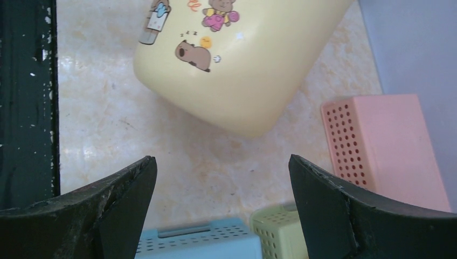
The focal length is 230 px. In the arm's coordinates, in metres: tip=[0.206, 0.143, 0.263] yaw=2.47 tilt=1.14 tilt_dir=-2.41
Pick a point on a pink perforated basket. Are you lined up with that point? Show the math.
Pink perforated basket: pixel (380, 145)
Where the gripper would land if lowered straight down: (170, 177)
Offset right in the image ≈ 0.372 m
Offset up in the image ≈ 0.063 m
Image right, in the arm's axes = (cos(yaw), sin(yaw)) = (cos(2.47), sin(2.47)) = (-0.783, 0.622)
Image up, in the arm's axes = (-sin(yaw), cos(yaw)) = (-0.622, -0.783)
Move = offset right × image right + offset up × image up = 0.372 × (-0.783, 0.622) + 0.063 × (-0.622, -0.783) = (-0.330, 0.182) m
Target = tip + move = (0.206, 0.143) + (-0.330, 0.182) = (-0.124, 0.325) m
Length of the move = √((-0.330)² + 0.182²) = 0.377 m
Lined up (within 0.02 m)? 0.377 ≥ 0.02, so no
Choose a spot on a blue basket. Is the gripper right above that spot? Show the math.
Blue basket: pixel (221, 239)
Where the gripper would land if lowered straight down: (170, 177)
Offset right in the image ≈ 0.064 m
Offset up in the image ≈ -0.085 m
Image right, in the arm's axes = (cos(yaw), sin(yaw)) = (cos(2.47), sin(2.47)) = (-0.783, 0.622)
Image up, in the arm's axes = (-sin(yaw), cos(yaw)) = (-0.622, -0.783)
Move = offset right × image right + offset up × image up = 0.064 × (-0.783, 0.622) + (-0.085) × (-0.622, -0.783) = (0.003, 0.106) m
Target = tip + move = (0.206, 0.143) + (0.003, 0.106) = (0.209, 0.249) m
Length of the move = √(0.003² + 0.106²) = 0.106 m
Lined up (within 0.02 m)? 0.106 ≥ 0.02, so no
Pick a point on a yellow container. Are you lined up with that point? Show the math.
Yellow container: pixel (275, 224)
Where the gripper would land if lowered straight down: (170, 177)
Offset right in the image ≈ 0.154 m
Offset up in the image ≈ -0.070 m
Image right, in the arm's axes = (cos(yaw), sin(yaw)) = (cos(2.47), sin(2.47)) = (-0.783, 0.622)
Image up, in the arm's axes = (-sin(yaw), cos(yaw)) = (-0.622, -0.783)
Move = offset right × image right + offset up × image up = 0.154 × (-0.783, 0.622) + (-0.070) × (-0.622, -0.783) = (-0.077, 0.151) m
Target = tip + move = (0.206, 0.143) + (-0.077, 0.151) = (0.129, 0.294) m
Length of the move = √((-0.077)² + 0.151²) = 0.169 m
Lined up (within 0.02 m)? 0.169 ≥ 0.02, so no
